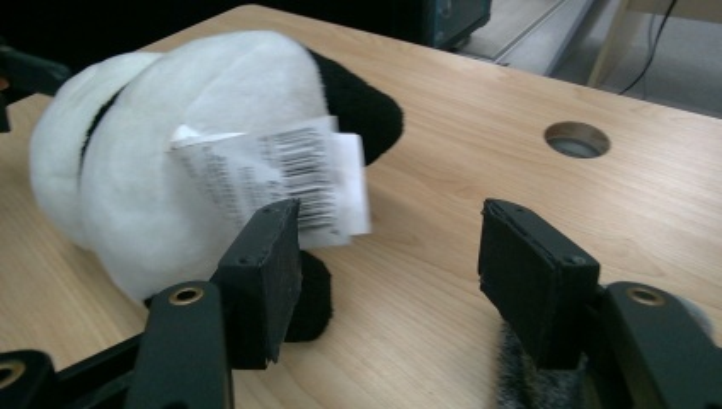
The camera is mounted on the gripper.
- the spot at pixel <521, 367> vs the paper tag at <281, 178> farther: the spot at pixel <521, 367>
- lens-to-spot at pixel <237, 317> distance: 7 cm
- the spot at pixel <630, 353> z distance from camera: 5 cm
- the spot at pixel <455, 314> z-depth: 21 cm
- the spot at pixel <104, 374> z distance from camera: 6 cm
